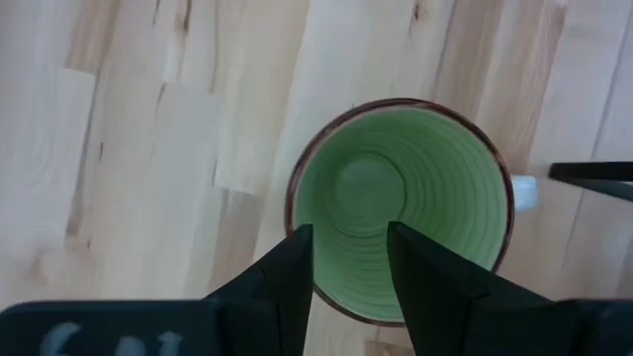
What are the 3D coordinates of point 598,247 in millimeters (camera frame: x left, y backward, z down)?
(-202, -229, 48)

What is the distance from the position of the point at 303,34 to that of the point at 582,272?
0.262 m

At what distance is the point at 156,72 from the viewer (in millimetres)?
218

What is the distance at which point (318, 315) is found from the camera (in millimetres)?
228

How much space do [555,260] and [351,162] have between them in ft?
0.543

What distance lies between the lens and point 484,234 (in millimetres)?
130

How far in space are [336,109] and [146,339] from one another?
20.0 cm

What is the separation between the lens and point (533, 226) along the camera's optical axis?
0.228 metres

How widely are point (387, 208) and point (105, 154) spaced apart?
0.649 feet

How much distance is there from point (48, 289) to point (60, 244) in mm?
33

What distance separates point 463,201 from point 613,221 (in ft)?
0.556

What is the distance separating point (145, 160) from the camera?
8.69 inches

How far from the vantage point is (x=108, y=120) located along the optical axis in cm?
21.9

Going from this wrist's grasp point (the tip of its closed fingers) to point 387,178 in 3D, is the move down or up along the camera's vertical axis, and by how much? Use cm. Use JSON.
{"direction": "up", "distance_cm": 2.1}

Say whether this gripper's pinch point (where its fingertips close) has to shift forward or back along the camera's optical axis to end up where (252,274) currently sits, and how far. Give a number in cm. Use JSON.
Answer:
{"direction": "back", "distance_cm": 4.1}

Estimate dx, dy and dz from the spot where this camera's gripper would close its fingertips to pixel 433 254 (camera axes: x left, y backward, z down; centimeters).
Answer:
(-1.8, 3.0, -0.1)

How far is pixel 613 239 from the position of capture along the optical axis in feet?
0.753

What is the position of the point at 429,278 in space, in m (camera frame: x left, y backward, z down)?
(-0.025, -0.074, 0.022)

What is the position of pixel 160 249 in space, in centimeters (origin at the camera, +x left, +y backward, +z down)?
(11.2, -22.4, 4.8)

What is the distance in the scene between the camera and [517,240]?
0.228m

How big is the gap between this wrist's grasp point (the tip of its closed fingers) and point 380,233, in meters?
0.112

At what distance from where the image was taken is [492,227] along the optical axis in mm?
127
